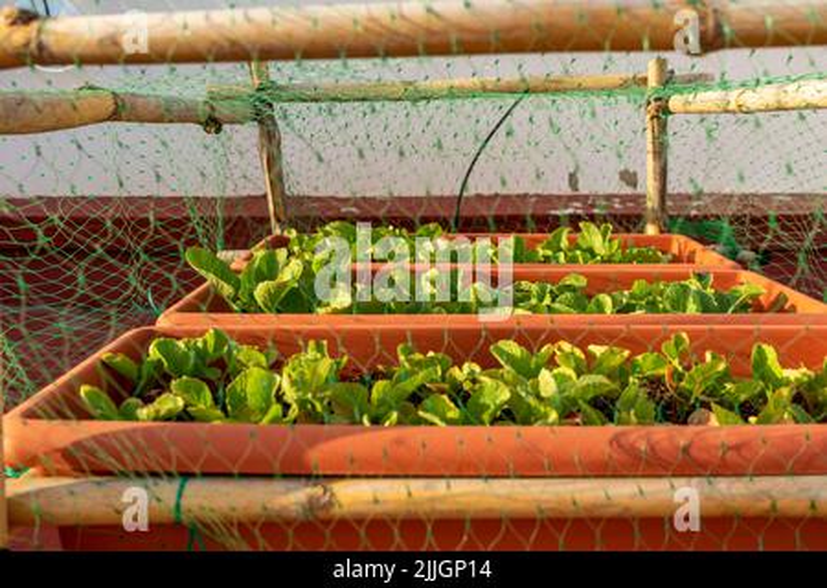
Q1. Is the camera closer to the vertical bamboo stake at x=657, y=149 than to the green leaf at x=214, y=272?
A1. No.

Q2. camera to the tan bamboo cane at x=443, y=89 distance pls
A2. 215.4 cm.

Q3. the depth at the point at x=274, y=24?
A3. 125.7 cm.

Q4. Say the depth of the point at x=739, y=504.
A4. 130.8 cm.

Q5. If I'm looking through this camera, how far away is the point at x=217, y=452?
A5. 133.3 cm.

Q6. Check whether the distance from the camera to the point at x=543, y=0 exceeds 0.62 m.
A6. Yes.

